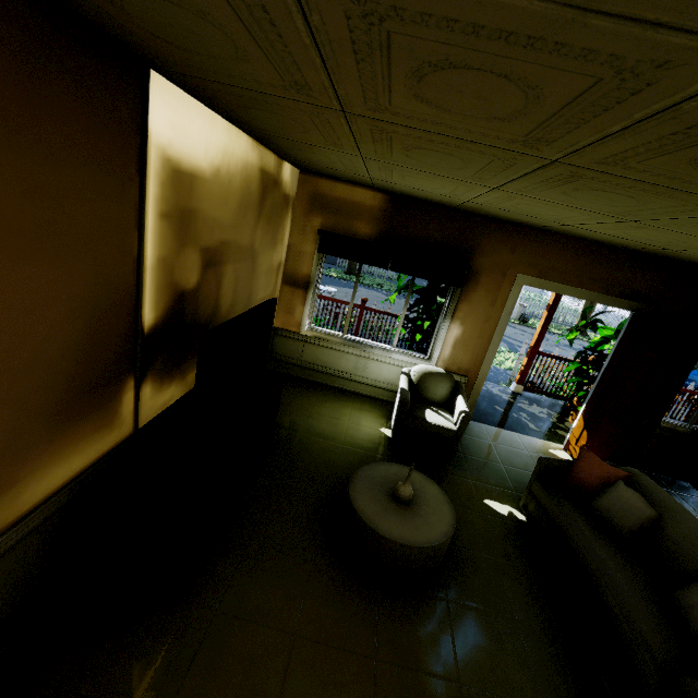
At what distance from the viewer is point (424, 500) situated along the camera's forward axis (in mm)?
2902

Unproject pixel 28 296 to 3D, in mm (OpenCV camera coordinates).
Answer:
(-1292, -213, 1408)

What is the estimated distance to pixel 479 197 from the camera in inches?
123

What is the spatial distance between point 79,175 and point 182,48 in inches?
26.5

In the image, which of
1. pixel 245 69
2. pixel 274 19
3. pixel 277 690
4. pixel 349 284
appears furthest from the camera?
pixel 349 284

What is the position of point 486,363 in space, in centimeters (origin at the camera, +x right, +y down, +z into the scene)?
(193, 21, 489)

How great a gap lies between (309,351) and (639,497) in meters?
3.94

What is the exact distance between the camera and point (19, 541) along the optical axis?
5.42ft

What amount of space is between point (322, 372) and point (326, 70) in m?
4.22

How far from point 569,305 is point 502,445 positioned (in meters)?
37.6

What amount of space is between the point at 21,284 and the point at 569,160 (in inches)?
92.3

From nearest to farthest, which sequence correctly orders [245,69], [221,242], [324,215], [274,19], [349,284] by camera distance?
[274,19]
[245,69]
[221,242]
[324,215]
[349,284]

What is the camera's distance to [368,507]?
2.68 metres

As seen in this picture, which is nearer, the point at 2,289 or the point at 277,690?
the point at 2,289

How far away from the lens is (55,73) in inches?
50.8

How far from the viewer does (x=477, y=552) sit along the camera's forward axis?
9.78 ft

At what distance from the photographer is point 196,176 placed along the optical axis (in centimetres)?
231

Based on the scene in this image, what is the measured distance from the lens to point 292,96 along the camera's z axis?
5.26ft

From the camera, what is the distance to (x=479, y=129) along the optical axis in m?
1.44

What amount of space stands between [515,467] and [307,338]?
3.24m

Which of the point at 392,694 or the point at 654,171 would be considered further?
the point at 392,694

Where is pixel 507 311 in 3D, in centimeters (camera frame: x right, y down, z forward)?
(211, -50, 464)

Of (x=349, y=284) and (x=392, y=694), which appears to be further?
(x=349, y=284)
